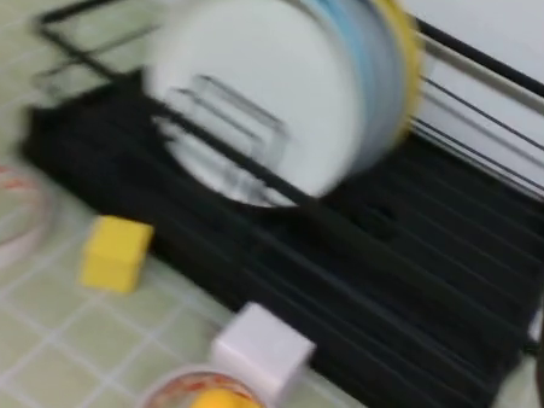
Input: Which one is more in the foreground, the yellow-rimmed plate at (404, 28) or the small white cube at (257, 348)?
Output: the small white cube
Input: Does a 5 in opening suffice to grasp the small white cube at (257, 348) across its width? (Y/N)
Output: Y
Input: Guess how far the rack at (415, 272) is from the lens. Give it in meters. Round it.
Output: 0.44 m
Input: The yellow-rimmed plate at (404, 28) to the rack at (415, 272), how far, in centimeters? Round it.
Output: 23 cm
